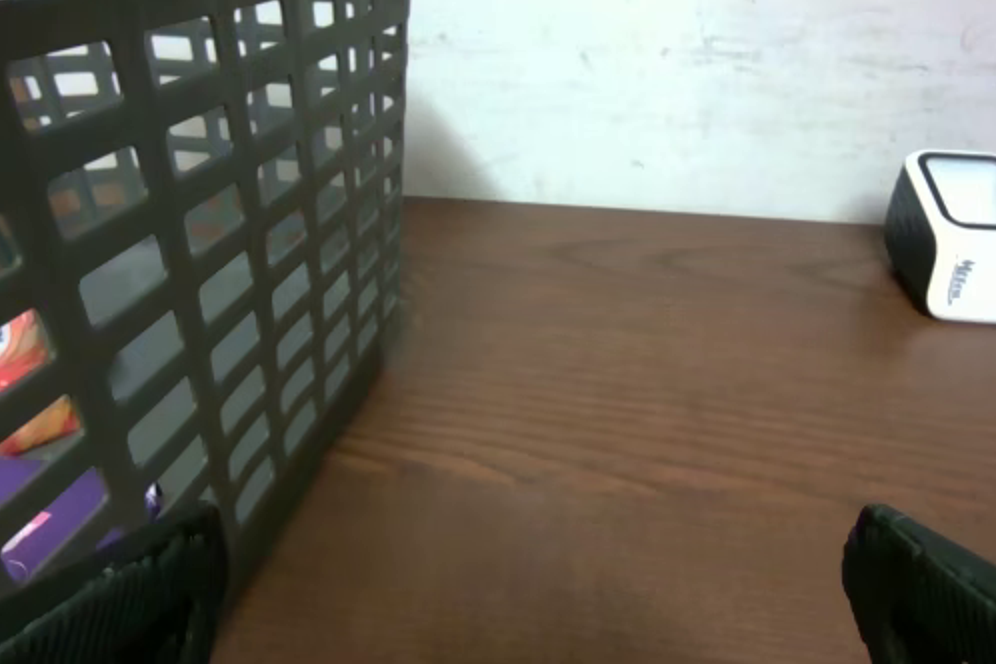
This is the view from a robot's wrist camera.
Prompt: Can you tell me the distance from the gripper's fingers to the grey basket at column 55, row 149? In cm, please.
Response: 11.6 cm

